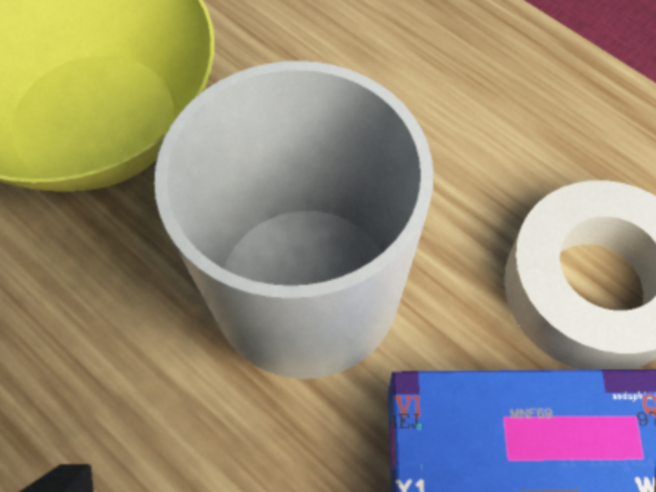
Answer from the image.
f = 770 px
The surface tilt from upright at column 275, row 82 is 2 deg.
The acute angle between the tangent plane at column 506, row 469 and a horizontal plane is 0 deg.
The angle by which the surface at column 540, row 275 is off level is 0 deg.
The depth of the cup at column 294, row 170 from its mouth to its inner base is 6.7 cm.
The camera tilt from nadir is 27 deg.
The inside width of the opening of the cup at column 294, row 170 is 6.1 cm.
